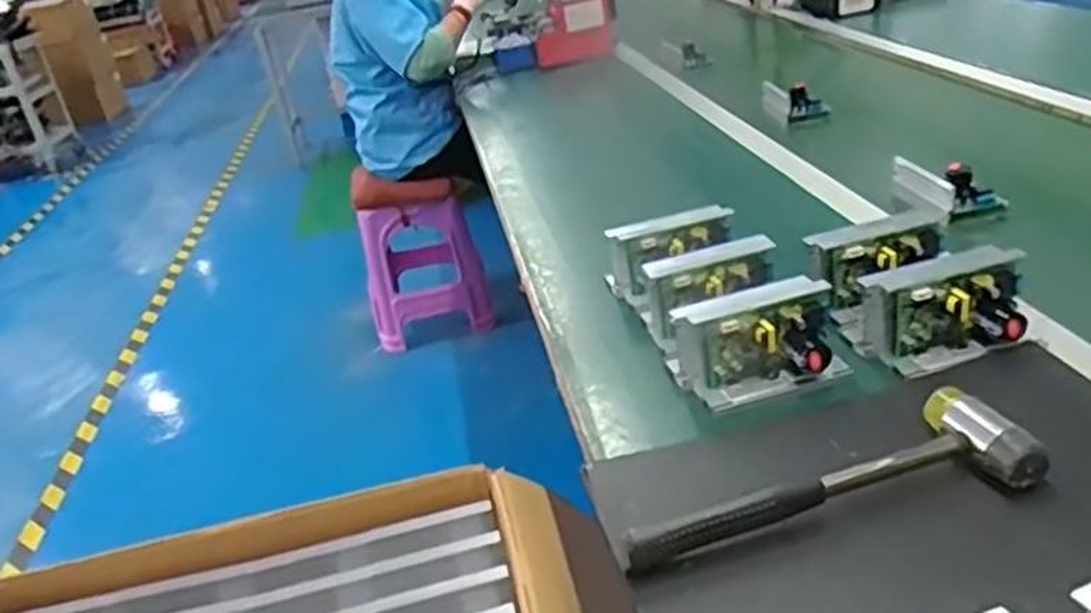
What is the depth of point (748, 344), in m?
0.704
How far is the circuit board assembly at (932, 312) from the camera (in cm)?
72.9
